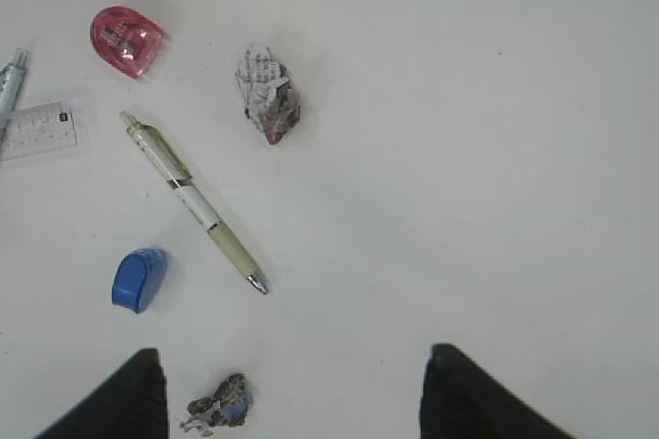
[request] Pushing the pink sharpener at (x=125, y=38) from its left side in the image, would it travel toward the middle or the edge of the photo?
[reply] The middle
[request] If the items were listed from top to bottom as they appear in the image, would the blue sharpener at (x=140, y=271) come before the pink sharpener at (x=125, y=38)?
[reply] No
